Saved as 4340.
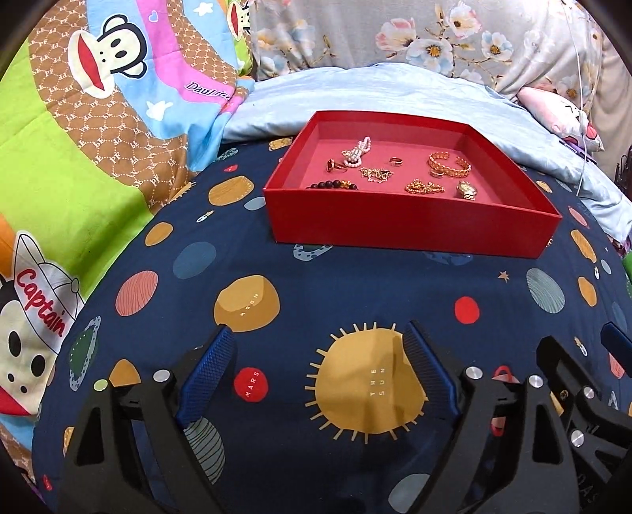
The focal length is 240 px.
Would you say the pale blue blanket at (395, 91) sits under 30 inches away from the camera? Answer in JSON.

{"estimate": true}

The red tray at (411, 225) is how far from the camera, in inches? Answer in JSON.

{"estimate_in": 6.1}

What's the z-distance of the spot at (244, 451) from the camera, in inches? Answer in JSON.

{"estimate_in": 3.5}

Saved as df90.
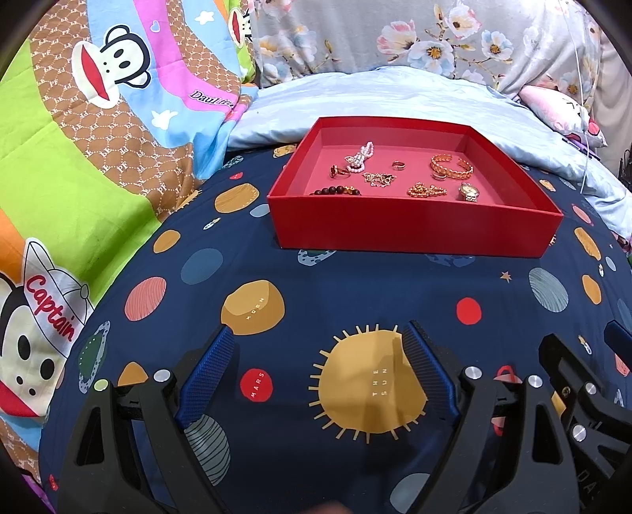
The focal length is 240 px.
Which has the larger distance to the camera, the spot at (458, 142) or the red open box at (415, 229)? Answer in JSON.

{"estimate": "spot at (458, 142)"}

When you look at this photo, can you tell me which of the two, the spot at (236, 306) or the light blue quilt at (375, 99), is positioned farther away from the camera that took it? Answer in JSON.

{"estimate": "light blue quilt at (375, 99)"}

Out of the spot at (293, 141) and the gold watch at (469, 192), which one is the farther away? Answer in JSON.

{"estimate": "spot at (293, 141)"}

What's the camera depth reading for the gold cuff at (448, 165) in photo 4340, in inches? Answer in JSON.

{"estimate_in": 10.8}

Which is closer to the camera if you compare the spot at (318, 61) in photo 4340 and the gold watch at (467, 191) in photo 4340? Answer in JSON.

{"estimate": "gold watch at (467, 191) in photo 4340"}

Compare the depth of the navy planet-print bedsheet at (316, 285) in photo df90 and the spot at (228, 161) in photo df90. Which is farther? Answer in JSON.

{"estimate": "spot at (228, 161) in photo df90"}

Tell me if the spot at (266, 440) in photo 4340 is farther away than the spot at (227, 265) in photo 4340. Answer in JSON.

{"estimate": false}

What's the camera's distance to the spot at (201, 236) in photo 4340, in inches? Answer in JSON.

{"estimate_in": 8.1}

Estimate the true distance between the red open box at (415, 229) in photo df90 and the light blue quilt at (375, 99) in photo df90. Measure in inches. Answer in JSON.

{"estimate_in": 18.9}

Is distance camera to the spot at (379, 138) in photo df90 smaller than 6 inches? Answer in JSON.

{"estimate": false}

